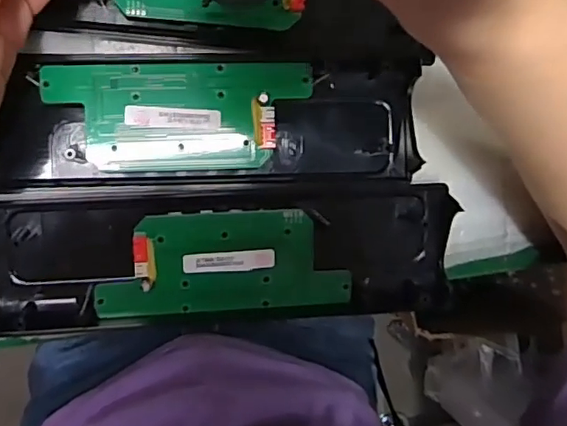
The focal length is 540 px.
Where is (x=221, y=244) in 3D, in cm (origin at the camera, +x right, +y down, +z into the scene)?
(-3.3, 1.6, 28.4)

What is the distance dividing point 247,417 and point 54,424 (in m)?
0.164

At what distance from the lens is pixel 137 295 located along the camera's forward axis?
0.282 metres

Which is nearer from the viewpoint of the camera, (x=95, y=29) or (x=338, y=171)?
(x=95, y=29)

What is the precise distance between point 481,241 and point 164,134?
194mm

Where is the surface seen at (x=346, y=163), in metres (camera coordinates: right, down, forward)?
(0.034, -0.028, 0.303)

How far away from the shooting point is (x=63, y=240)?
0.274 m

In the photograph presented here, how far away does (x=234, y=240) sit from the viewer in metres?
0.285

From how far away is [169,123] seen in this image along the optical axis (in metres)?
0.270

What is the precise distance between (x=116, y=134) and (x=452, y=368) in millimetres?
1009

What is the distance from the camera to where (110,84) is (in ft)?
0.858

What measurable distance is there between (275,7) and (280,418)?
28.9 cm

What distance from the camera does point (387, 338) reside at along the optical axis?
1.213m

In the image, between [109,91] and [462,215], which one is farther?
[462,215]

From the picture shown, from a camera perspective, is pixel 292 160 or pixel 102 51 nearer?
pixel 102 51

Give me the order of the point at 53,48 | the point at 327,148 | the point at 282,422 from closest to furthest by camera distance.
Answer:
the point at 53,48 < the point at 327,148 < the point at 282,422

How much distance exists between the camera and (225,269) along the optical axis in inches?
11.35

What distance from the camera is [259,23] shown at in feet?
0.906

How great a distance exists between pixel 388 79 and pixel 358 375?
12.01 inches

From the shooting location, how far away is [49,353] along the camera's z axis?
46.6 cm

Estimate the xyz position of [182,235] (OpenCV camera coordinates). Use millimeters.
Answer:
(-54, 12, 280)

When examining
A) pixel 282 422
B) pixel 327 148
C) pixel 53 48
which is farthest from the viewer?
pixel 282 422

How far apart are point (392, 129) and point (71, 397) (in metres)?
0.337
